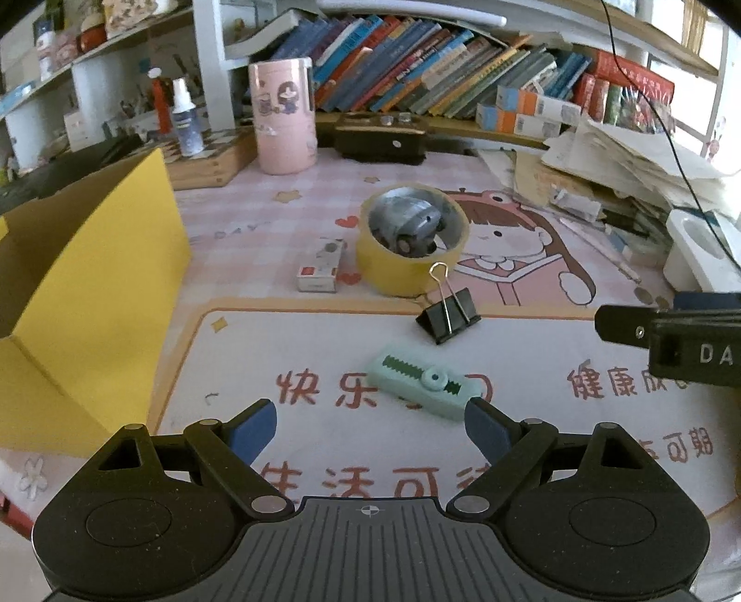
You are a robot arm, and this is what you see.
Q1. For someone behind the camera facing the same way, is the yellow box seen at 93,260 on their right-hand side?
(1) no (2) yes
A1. 1

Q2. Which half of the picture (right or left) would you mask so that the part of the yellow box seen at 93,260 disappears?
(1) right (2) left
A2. 2

